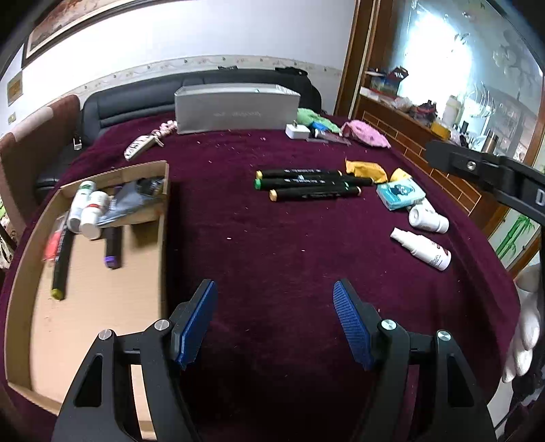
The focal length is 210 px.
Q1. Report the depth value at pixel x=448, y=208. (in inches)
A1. Depth: 13.4 in.

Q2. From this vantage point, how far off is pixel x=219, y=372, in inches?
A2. It's 5.0 in away.

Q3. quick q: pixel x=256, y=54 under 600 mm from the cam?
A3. No

